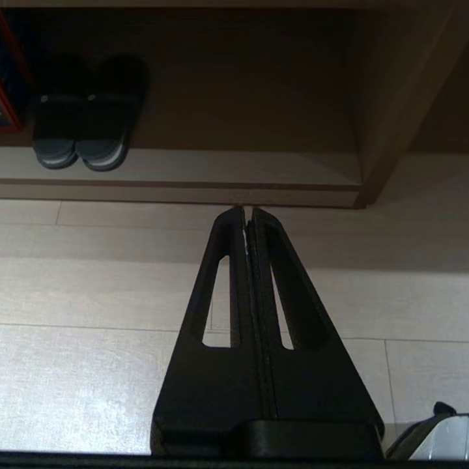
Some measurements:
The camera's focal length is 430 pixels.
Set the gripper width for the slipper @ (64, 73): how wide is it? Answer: Approximately 9.4 cm.
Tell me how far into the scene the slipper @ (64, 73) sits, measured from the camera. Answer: Approximately 84.2 cm.
